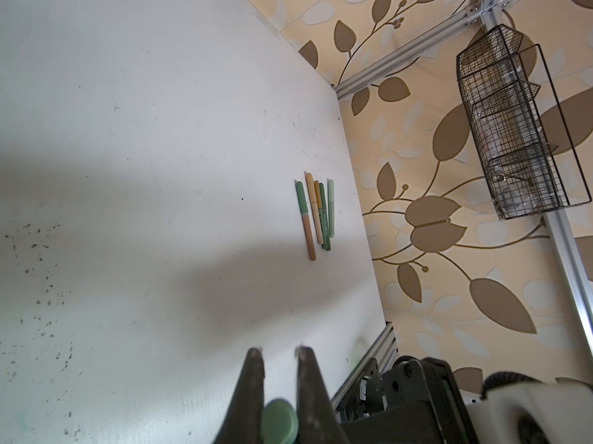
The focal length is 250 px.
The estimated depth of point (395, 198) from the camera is 79.2 cm.
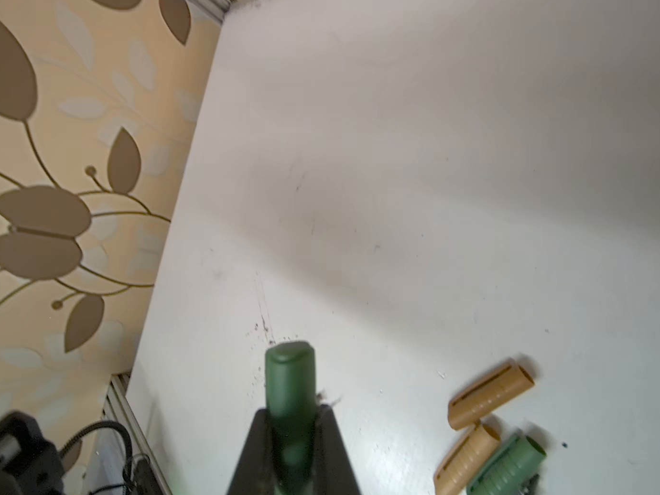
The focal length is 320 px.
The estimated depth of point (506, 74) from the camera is 25.4 cm.
